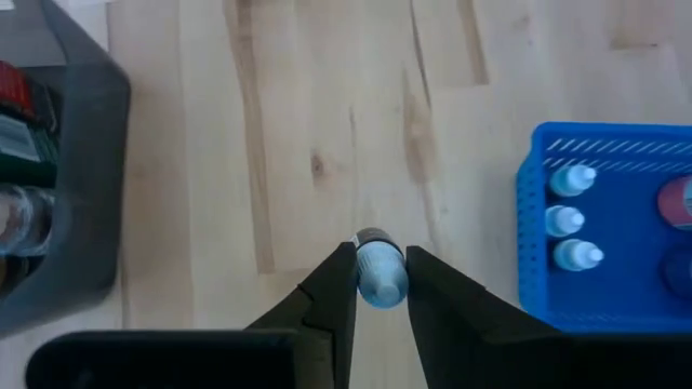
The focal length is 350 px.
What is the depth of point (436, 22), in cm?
25.6
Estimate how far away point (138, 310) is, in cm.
23.2
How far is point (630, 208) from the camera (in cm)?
22.6
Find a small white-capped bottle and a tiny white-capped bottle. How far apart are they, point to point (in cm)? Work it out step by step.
Small white-capped bottle: at (566, 219), depth ≈ 18.4 cm
Tiny white-capped bottle: at (577, 255), depth ≈ 18.3 cm
Offset across the image ≈ 1.9 cm
Depth offset = 18.4 - 18.3 = 0.1 cm
Straight-line distance = √(offset across the image² + depth offset²) = √(1.9² + 0.1²) = 1.9 cm
